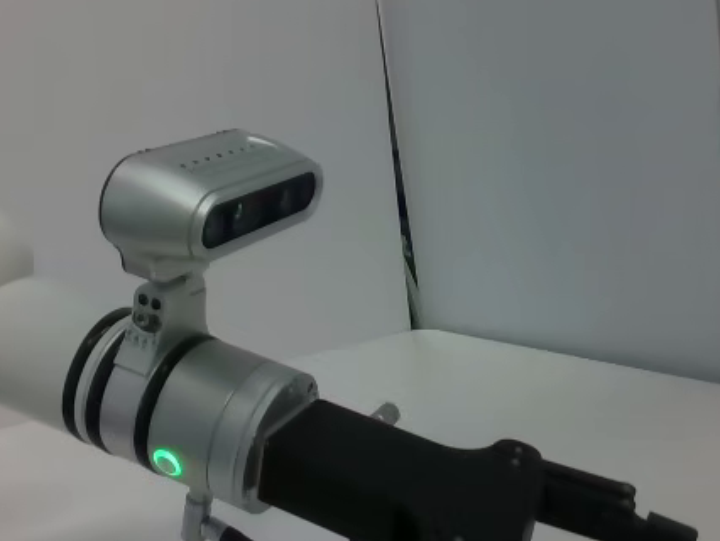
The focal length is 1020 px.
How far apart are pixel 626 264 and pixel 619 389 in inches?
3.86

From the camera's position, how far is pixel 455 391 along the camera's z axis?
0.778 m

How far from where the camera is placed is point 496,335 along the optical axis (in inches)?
36.38

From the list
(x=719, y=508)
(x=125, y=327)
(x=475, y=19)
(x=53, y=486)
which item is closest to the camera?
(x=125, y=327)

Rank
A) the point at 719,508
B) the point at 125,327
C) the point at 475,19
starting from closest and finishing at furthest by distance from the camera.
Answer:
the point at 125,327
the point at 719,508
the point at 475,19

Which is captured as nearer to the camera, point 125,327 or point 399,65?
point 125,327

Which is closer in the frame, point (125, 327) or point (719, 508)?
point (125, 327)

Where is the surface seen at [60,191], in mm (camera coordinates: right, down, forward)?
(-239, -63, 823)

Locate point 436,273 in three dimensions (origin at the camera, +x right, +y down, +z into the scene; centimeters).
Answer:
(7.4, 0.2, 97.8)

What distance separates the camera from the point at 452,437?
663mm

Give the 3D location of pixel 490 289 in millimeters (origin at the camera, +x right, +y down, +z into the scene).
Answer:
(117, 17, 913)

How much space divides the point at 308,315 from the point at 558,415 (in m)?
0.331

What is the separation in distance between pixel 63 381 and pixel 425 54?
60.2 cm

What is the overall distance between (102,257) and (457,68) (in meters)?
0.340

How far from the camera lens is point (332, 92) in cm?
94.1

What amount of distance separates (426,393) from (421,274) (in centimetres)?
23.9

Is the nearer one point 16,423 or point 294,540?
point 294,540

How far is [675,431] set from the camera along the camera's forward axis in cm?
62.3

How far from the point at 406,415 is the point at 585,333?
0.183m

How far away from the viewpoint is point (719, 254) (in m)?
0.693

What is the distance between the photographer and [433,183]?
0.951 m

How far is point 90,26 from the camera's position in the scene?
81.9 centimetres

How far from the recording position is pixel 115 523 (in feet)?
1.906
